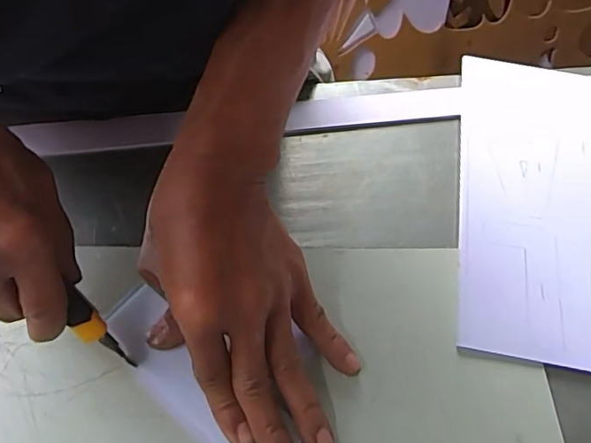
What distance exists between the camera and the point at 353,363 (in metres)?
0.328

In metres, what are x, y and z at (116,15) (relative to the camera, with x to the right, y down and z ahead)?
(-0.087, -0.100, 0.251)

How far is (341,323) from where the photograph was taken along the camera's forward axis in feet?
1.135

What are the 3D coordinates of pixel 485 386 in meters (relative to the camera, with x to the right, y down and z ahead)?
(0.112, 0.097, 0.337)

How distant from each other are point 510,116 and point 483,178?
6.3 cm

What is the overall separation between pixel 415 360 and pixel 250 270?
12.8 centimetres

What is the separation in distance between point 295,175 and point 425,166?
0.327 ft

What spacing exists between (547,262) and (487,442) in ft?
0.411

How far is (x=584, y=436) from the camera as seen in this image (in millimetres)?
332

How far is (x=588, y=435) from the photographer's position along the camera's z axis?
33.3 cm

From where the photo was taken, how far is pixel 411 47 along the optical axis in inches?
45.98

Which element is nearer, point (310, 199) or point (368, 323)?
point (368, 323)

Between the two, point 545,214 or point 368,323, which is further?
point 545,214

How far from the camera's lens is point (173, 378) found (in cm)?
32.1

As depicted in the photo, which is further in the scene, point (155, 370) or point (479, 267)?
point (479, 267)

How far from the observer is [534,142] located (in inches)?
16.32

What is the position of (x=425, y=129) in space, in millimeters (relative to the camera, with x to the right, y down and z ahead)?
(102, -74, 429)

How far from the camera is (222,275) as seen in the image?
0.891 feet

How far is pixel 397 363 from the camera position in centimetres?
33.9

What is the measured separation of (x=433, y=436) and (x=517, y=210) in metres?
0.167

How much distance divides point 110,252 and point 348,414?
18.0 centimetres
